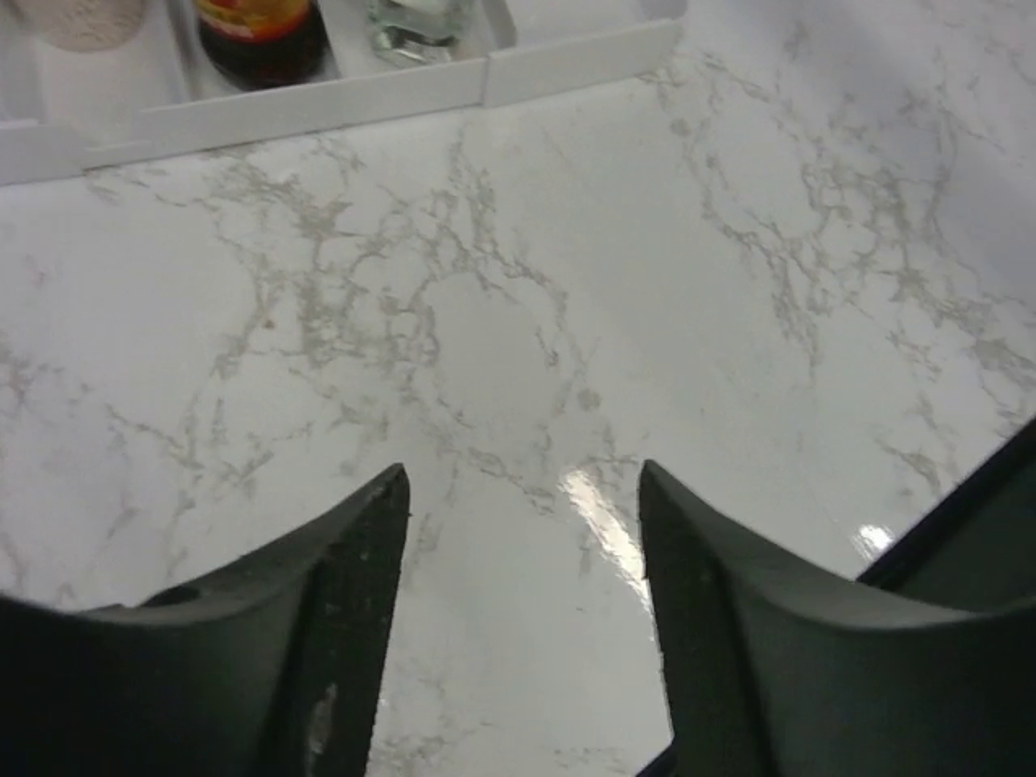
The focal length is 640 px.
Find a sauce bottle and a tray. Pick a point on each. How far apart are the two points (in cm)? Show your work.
Sauce bottle: at (267, 44), depth ≈ 32.5 cm
Tray: at (81, 106), depth ≈ 34.2 cm
Difference across the image ≈ 11.2 cm
Depth difference = 34.2 − 32.5 = 1.7 cm
Distance = √(difference across the image² + depth difference²) = √(11.2² + 1.7²) = 11.3 cm
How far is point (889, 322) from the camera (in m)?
0.400
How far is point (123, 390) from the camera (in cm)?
31.6
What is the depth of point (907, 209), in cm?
42.4
